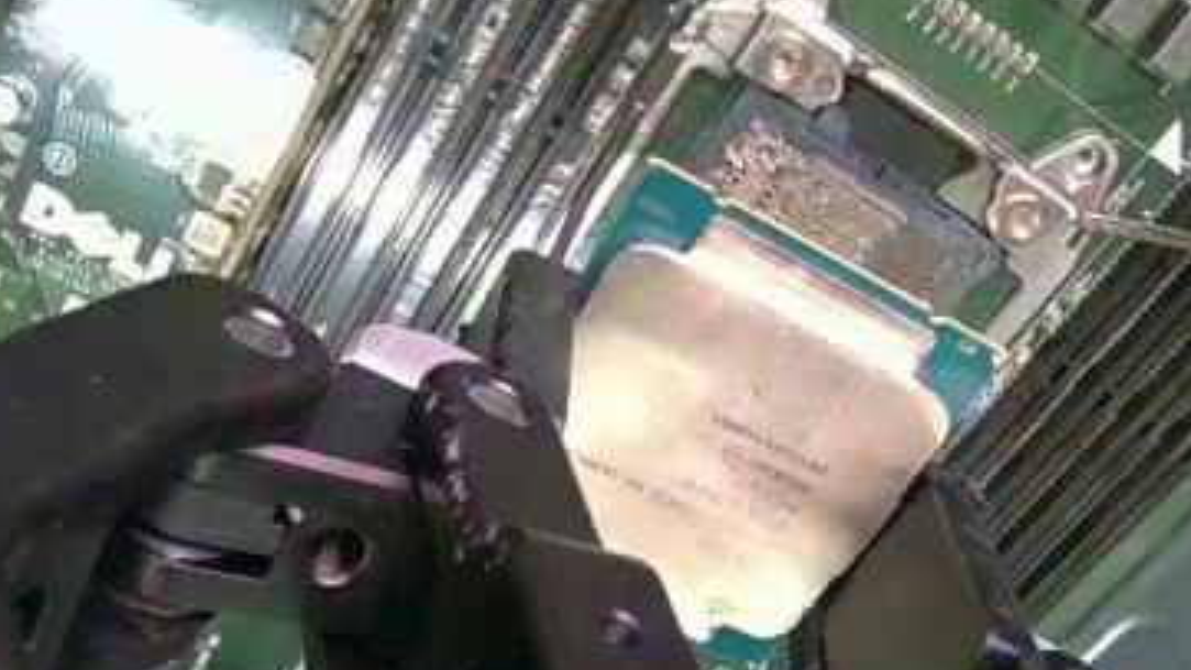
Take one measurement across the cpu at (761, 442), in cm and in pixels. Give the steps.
True size ≈ 4.1 cm
Edges: (575, 336), (890, 516)
Apparent size = √((890 - 575)² + (516 - 336)²) = 363 px
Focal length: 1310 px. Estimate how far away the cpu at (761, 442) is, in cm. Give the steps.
Distance = focal length · true size / apparent size = 1310 · 4.1 / 363 = 14.8 cm
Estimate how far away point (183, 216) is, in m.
0.21
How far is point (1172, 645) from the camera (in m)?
0.24
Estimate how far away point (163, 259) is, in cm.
21.9
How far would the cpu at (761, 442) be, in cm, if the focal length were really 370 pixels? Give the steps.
Distance = focal length · true size / apparent size = 370 · 4.1 / 363 = 4.2 cm
